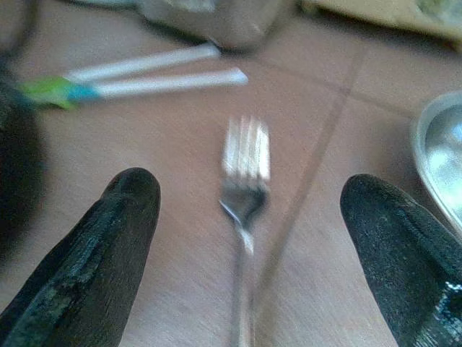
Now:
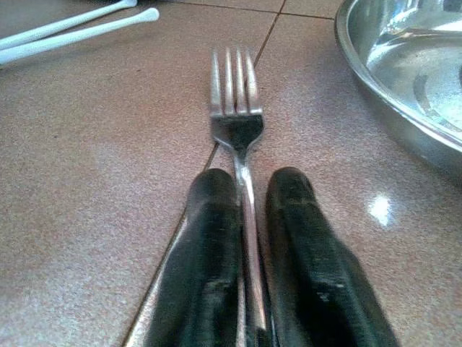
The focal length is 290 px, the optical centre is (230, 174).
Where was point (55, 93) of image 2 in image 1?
[147, 135]
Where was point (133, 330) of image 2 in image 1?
out of view
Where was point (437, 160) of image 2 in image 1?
out of view
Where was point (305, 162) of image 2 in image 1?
hidden
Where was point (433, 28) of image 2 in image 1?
out of view
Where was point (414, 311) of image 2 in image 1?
out of view
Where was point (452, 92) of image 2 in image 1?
out of view
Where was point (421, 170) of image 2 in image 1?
out of view
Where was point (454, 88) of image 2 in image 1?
out of view
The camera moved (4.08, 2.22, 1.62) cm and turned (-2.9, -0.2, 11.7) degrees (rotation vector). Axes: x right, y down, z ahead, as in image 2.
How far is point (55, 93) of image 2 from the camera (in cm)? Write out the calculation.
Match in image 1: (147, 135)
Lens distortion: small
Corrected for the turn = (147, 135) rotated by (2.9, 0.2, -11.7) degrees = (140, 138)
Disparity in x = 140 − 55 = 85 px
Pixels from centre = 140 − 230 = -90 px
Depth = (focal length × move right − pixels from centre × move ahead) ÷ disparity = (290 × 4.08 − (-90) × 1.62) ÷ 85 = (1183.2 − (-145.8)) ÷ 85 = 1329 ÷ 85 = 15.6 cm
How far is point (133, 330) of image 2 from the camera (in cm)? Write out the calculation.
Match in image 1: out of view, so can't triangulate
Depth by eye ≈ 8.6 cm
